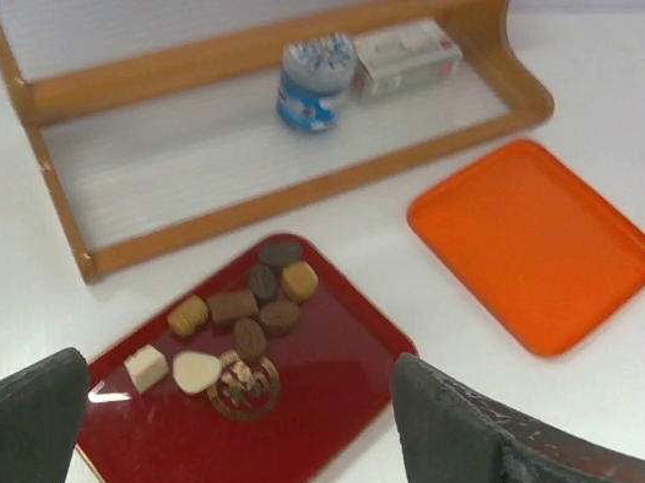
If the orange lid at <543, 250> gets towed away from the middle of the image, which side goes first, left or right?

right

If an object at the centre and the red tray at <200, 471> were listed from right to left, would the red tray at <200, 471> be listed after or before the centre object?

after

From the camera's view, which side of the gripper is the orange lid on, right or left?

right

